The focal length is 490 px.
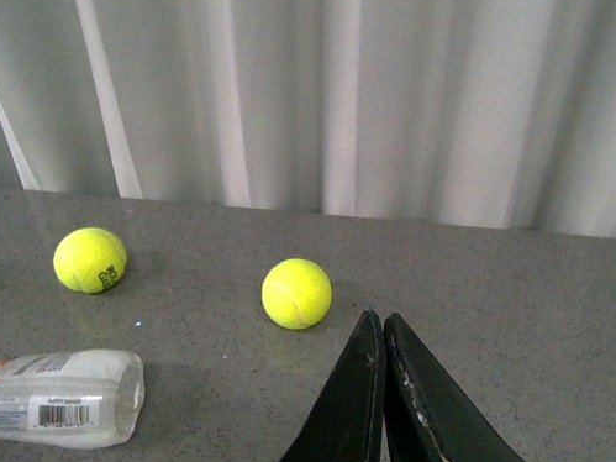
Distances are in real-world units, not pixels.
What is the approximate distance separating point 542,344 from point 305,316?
23.7cm

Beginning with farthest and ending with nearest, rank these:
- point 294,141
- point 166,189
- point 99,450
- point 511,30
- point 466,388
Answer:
1. point 166,189
2. point 294,141
3. point 511,30
4. point 466,388
5. point 99,450

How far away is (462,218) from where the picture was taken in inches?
26.33

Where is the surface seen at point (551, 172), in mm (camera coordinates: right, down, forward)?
(323, -78, 635)

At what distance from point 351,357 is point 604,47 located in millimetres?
600

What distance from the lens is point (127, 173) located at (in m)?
0.70

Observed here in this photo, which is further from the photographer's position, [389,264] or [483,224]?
[483,224]

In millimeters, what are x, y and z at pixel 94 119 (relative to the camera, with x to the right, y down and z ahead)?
(-294, -155, 685)

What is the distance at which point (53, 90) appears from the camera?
666 millimetres

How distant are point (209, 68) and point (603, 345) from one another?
0.54 m

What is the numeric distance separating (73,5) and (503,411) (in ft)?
2.10

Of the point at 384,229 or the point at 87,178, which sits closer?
the point at 384,229

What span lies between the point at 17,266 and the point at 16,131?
0.658ft

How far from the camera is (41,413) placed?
34.5 cm

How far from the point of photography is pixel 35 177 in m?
0.72

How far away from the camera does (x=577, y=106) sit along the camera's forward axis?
1.901 ft

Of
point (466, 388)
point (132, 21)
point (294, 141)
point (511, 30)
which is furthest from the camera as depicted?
point (294, 141)

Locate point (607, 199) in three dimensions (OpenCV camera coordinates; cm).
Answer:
(38.5, -4.0, 61.0)

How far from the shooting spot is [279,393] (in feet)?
1.42

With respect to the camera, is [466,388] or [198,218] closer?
[466,388]

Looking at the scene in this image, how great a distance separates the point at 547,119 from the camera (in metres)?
0.59

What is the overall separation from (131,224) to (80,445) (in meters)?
0.35

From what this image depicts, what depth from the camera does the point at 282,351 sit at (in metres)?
0.47
